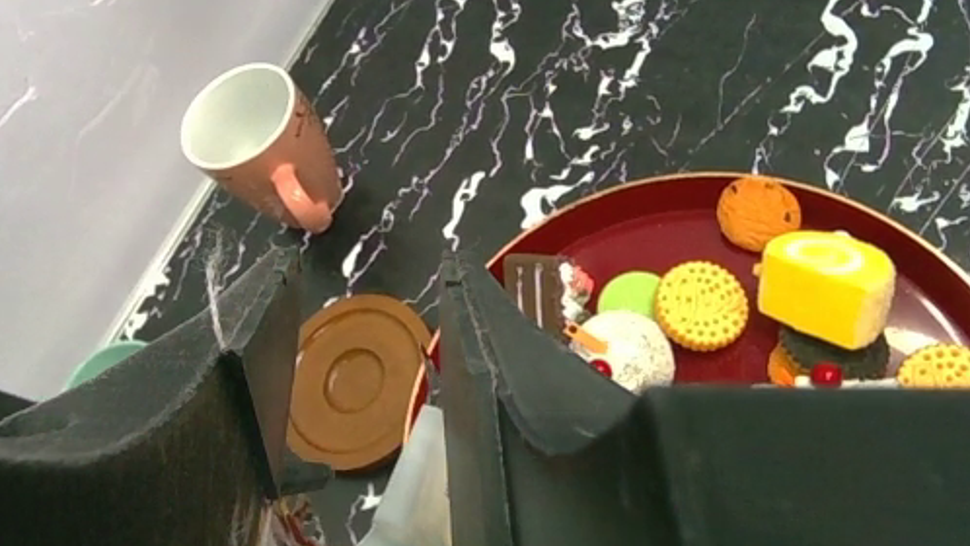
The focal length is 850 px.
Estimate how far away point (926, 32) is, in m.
0.502
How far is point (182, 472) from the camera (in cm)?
8.4
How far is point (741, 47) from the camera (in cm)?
54.5
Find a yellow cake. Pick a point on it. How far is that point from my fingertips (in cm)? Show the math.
Where the fingertips would meet: pixel (365, 270), depth ≈ 14.9 cm
Yellow cake: pixel (824, 270), depth ≈ 39.4 cm
Forward = object depth - fingertip depth = 39.4 - 14.9 = 24.5 cm
Right of the fingertips ≈ 20.2 cm
Down from the fingertips ≈ 2.9 cm
Total distance = sqrt(forward^2 + right^2 + down^2) = sqrt(24.5^2 + 20.2^2 + 2.9^2) = 31.9 cm
